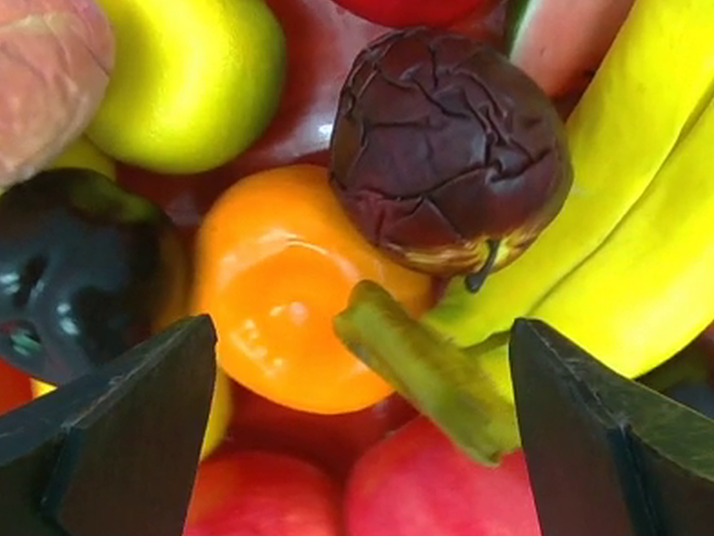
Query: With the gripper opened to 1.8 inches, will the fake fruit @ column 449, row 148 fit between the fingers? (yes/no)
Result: no
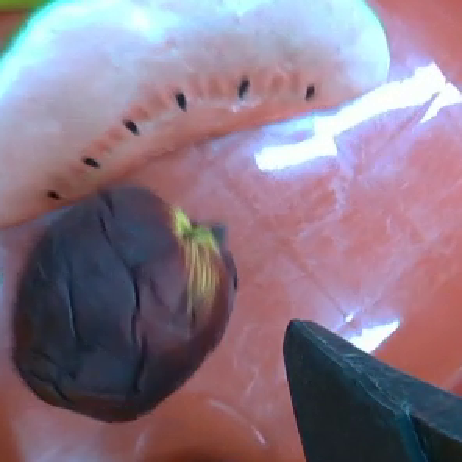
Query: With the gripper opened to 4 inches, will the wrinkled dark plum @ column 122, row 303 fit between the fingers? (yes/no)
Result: yes
